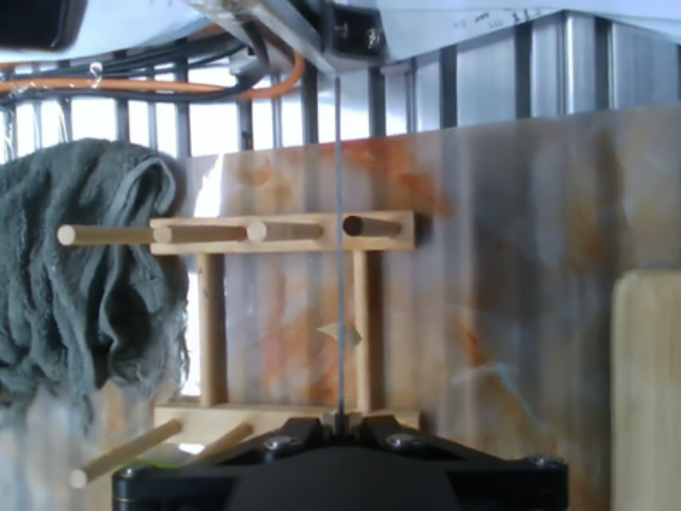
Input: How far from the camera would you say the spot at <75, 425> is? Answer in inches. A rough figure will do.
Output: 16
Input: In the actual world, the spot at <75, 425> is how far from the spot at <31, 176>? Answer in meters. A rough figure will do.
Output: 0.16
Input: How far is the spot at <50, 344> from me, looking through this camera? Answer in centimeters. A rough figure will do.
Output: 38
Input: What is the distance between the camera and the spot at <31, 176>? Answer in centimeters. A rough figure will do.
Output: 38
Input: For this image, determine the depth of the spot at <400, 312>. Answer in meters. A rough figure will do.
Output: 0.36
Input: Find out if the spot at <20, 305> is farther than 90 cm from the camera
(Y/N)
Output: N
